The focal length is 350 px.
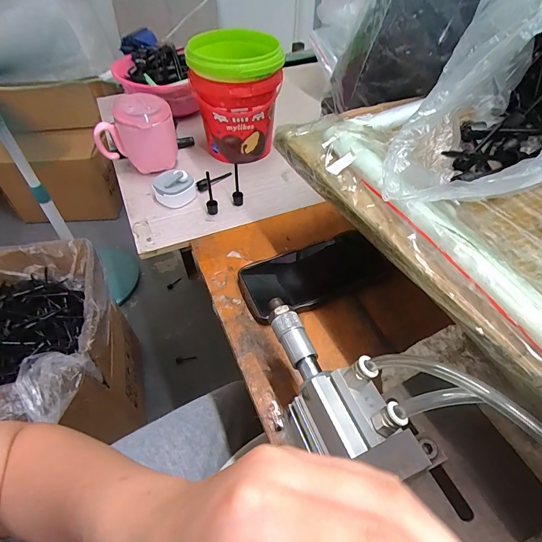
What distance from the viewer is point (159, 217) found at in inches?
18.87

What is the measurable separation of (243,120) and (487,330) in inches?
16.99

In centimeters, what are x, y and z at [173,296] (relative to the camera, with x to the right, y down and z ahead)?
(-36.6, 9.6, 130.8)

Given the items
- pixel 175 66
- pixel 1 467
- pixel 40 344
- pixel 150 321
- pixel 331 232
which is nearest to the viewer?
pixel 1 467

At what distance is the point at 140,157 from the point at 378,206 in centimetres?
39.1

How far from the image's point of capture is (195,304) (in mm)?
1298

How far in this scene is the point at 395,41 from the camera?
381mm

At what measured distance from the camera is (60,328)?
79.7cm

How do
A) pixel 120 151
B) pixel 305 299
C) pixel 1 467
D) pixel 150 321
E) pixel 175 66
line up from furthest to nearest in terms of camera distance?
pixel 150 321 → pixel 175 66 → pixel 120 151 → pixel 305 299 → pixel 1 467

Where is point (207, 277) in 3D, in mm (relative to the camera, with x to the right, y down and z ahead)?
(-73, 7, 403)

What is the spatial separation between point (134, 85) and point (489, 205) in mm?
578

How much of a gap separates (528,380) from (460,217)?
120 millimetres

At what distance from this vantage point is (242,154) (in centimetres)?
55.4

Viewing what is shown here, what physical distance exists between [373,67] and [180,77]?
0.356 m

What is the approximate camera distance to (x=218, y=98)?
18.95 inches

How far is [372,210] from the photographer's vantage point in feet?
0.890

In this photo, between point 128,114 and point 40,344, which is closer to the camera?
point 128,114

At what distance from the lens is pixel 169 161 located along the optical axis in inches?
20.50

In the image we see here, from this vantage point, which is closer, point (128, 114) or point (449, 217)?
point (449, 217)

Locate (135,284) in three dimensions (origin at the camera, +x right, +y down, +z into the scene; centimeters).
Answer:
(-52.4, 5.3, 134.9)

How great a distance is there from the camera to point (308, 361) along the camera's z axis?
26.4cm

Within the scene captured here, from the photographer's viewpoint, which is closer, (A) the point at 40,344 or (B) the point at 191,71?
(B) the point at 191,71

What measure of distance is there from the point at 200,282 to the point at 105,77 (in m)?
0.711
